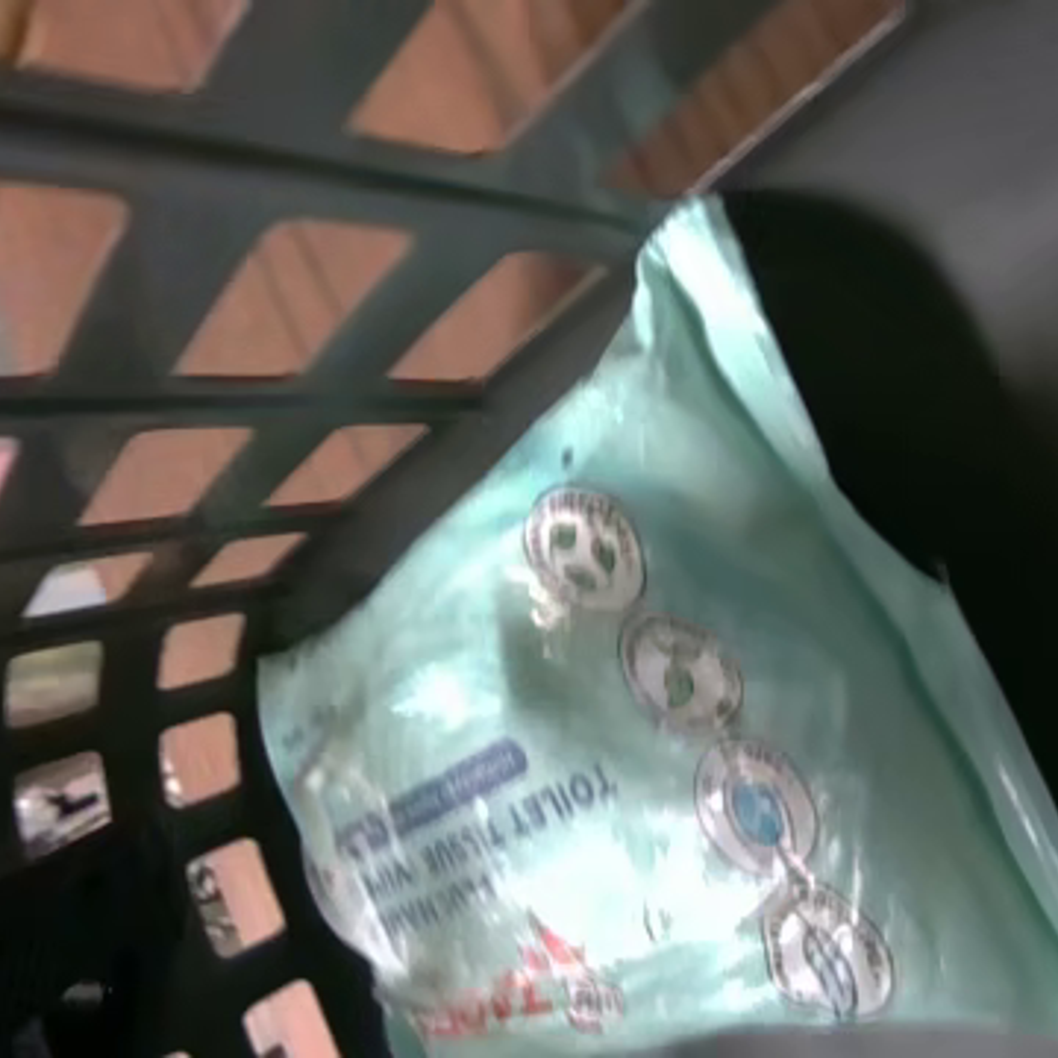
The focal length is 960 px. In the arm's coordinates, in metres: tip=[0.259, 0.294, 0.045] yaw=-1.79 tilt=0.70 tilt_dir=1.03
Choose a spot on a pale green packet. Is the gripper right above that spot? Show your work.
Pale green packet: pixel (671, 806)
Going straight down, the gripper lands at: (644, 850)
Error right in the picture ≈ 0.003 m
Error up in the picture ≈ 0.006 m
Picture right, in the arm's axes = (cos(yaw), sin(yaw)) = (cos(-1.79), sin(-1.79)) = (-0.217, -0.976)
Picture up, in the arm's axes = (-sin(yaw), cos(yaw)) = (0.976, -0.217)
Move = error right × picture right + error up × picture up = 0.003 × (-0.217, -0.976) + 0.006 × (0.976, -0.217) = (0.005, -0.004) m
New position = tip + move = (0.259, 0.294) + (0.005, -0.004) = (0.264, 0.290) m
Length of the move = √(0.005² + (-0.004)²) = 0.006 m
Lined up (within 0.02 m)? 0.006 < 0.02, so yes
